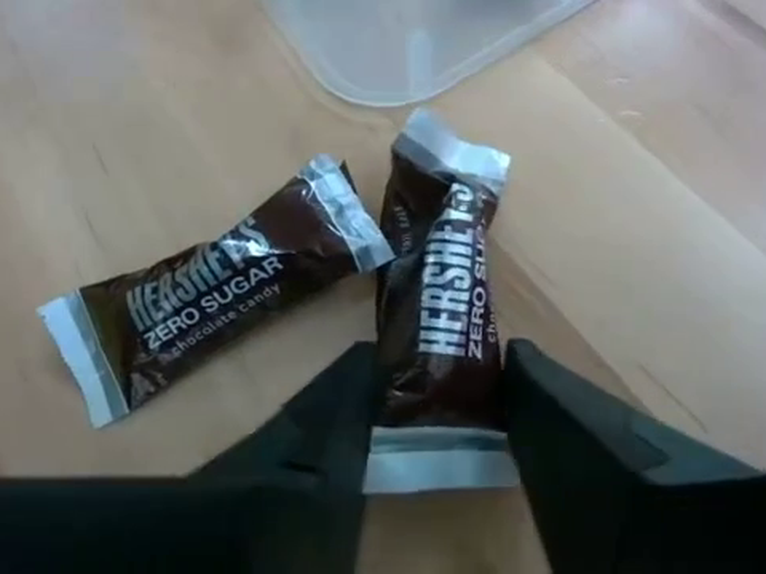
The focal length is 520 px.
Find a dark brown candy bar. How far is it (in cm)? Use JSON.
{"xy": [141, 326], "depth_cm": 10.9}
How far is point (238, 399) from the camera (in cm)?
11.2
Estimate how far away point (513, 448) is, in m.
0.099
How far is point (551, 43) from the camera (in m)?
0.138
